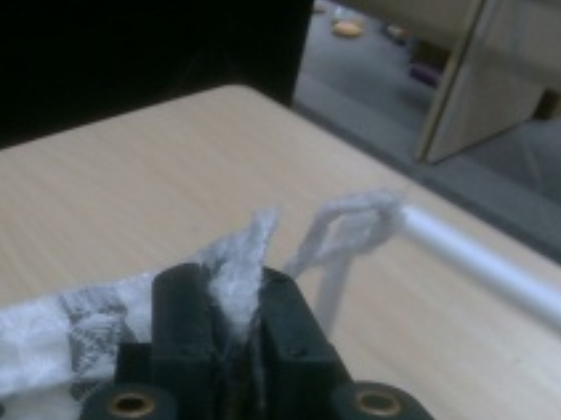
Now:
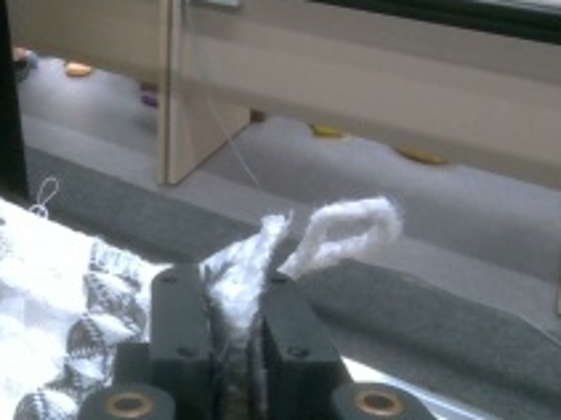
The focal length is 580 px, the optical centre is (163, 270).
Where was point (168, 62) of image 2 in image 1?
[473, 26]
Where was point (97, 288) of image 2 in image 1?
moved
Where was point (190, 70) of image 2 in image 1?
[496, 38]
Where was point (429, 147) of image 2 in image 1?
out of view
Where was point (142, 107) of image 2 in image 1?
[409, 80]
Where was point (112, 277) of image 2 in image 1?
moved
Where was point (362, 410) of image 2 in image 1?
on the gripper
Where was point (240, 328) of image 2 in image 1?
moved
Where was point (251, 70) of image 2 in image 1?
out of view
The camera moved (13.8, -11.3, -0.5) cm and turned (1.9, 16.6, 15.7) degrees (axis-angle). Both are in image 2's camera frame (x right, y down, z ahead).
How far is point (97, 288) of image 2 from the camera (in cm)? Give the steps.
Match in image 1: it moved, so can't triangulate
Estimated depth ≈ 10.9 cm
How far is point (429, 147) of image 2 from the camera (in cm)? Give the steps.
Match in image 1: out of view, so can't triangulate
Estimated depth ≈ 138.6 cm
